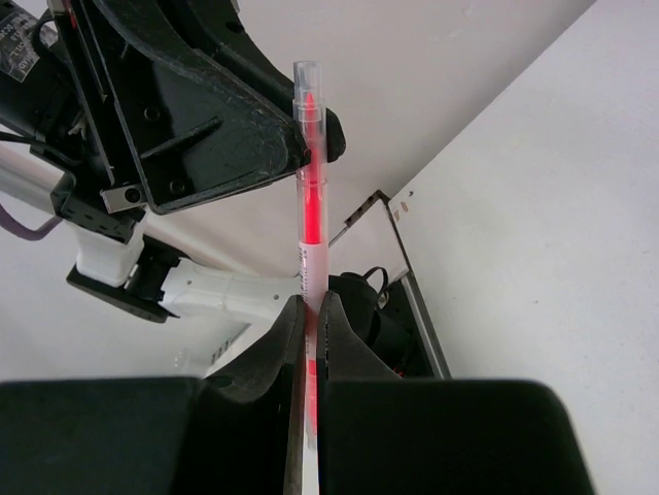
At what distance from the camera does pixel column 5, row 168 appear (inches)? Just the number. 23
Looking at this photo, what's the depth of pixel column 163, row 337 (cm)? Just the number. 91
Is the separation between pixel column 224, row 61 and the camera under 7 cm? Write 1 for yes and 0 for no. 0
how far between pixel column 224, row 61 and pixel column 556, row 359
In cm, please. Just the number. 35
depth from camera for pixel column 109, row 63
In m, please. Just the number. 0.15
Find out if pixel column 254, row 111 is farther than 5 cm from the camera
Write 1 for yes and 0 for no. 1
